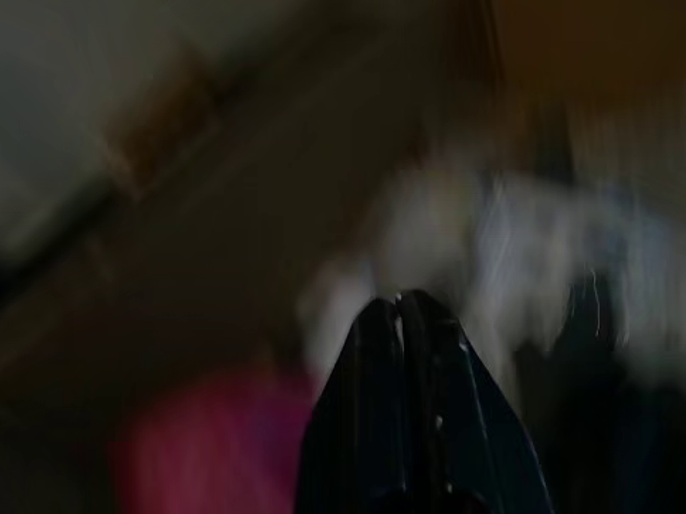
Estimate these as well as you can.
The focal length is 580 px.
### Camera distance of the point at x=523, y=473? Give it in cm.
7

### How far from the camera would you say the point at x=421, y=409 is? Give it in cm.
7

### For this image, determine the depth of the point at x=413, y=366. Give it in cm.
8

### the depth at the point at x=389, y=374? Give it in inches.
3

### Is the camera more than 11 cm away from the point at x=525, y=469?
nope

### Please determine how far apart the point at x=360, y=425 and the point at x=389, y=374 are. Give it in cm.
1

